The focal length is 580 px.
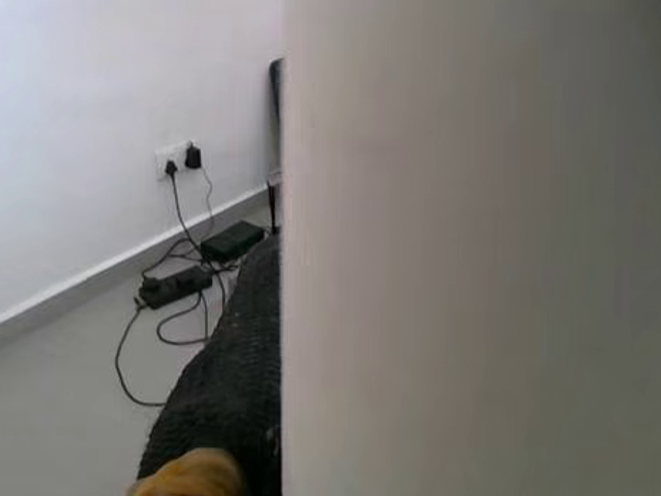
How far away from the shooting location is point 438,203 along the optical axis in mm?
47

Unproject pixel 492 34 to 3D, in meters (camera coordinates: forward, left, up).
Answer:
(0.042, -0.012, 0.016)

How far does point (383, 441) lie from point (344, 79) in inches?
1.45

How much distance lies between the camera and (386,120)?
48 mm

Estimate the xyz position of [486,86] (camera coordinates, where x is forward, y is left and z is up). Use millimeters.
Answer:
(43, -12, 12)

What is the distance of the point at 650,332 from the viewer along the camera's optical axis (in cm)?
4.7

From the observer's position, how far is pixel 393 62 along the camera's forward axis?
0.049m

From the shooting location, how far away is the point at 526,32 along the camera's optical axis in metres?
0.041

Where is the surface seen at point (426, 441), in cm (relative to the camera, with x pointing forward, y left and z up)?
(5.7, -1.0, -1.9)

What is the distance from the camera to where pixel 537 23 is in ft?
0.134

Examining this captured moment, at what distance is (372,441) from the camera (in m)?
0.061

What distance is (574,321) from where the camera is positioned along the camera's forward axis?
0.047 metres

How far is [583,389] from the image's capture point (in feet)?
0.162

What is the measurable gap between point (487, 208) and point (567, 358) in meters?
0.015

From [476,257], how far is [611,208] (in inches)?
0.44

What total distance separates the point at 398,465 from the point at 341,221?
27 millimetres
